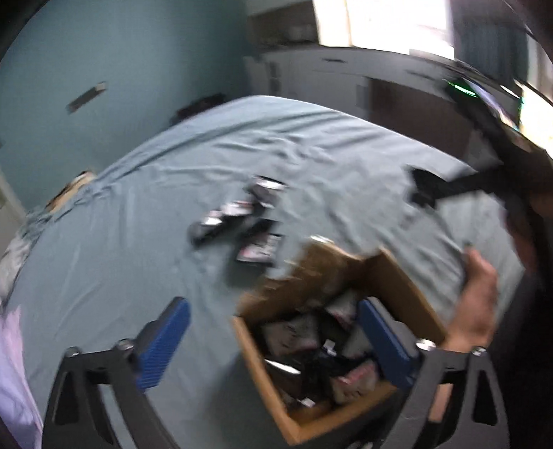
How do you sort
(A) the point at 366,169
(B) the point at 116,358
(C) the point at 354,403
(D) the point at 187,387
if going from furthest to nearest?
1. (A) the point at 366,169
2. (D) the point at 187,387
3. (C) the point at 354,403
4. (B) the point at 116,358

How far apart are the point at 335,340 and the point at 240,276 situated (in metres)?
0.16

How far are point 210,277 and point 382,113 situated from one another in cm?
122.7

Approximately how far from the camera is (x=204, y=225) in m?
0.35

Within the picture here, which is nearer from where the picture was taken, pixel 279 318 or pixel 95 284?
pixel 279 318

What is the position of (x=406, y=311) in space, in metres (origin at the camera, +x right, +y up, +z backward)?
(0.144, -0.095, -0.195)

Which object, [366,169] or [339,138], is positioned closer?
[366,169]

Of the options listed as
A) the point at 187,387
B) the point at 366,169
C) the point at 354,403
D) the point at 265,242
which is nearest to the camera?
the point at 354,403

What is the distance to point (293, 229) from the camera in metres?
0.35

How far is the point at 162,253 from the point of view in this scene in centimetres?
34.8

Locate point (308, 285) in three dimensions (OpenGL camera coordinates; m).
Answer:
(0.032, -0.060, -0.206)

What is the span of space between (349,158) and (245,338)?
0.43m

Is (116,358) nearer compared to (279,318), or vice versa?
(116,358)

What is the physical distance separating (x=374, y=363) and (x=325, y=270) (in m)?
0.11

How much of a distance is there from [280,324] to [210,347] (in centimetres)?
10.0

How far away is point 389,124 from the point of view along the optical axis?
1.03m

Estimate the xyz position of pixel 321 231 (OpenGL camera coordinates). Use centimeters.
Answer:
(7.1, -1.1, -33.6)

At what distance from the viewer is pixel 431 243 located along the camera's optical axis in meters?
0.29

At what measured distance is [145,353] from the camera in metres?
0.06

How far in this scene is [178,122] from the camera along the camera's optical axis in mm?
1555

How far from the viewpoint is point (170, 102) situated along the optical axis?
1422 millimetres

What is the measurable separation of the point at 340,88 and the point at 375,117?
0.938 ft

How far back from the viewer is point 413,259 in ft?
0.91
